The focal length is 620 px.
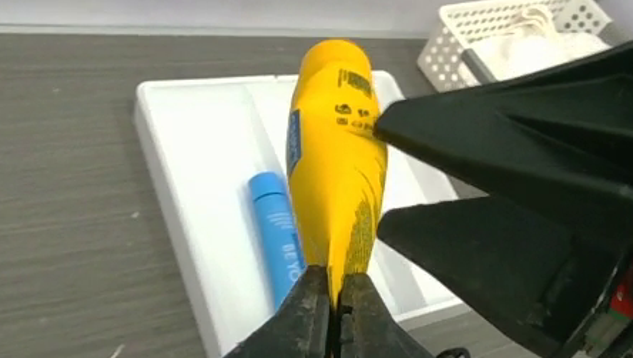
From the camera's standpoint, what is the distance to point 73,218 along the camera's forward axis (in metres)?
0.501

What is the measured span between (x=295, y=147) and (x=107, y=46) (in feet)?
1.595

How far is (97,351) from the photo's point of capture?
17.60 inches

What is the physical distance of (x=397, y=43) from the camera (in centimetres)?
78.2

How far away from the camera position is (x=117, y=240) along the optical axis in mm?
503

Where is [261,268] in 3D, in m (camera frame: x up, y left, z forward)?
(-0.077, 0.046, 0.525)

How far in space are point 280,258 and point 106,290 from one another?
0.138 metres

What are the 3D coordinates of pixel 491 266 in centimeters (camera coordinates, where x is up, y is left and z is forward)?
(-3.2, -6.4, 22.1)

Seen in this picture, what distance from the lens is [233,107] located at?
615 millimetres

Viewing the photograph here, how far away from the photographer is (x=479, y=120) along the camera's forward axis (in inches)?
6.90

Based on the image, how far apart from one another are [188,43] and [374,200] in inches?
20.85

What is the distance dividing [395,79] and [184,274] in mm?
367

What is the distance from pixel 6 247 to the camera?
47.0 cm

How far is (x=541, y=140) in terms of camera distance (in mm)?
170

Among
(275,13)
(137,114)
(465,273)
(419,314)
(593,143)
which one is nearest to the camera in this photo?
(593,143)

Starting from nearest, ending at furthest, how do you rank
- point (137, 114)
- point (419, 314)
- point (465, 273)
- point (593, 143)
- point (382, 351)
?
point (382, 351) < point (593, 143) < point (465, 273) < point (419, 314) < point (137, 114)

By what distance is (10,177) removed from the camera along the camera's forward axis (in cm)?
50.4

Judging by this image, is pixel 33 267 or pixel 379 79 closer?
pixel 33 267

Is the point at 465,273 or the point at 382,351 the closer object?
the point at 382,351

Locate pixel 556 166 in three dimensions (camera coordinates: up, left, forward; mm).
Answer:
(3, -64, 162)

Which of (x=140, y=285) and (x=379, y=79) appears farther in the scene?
(x=379, y=79)

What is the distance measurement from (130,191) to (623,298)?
43.9 cm

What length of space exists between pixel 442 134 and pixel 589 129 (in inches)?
1.54
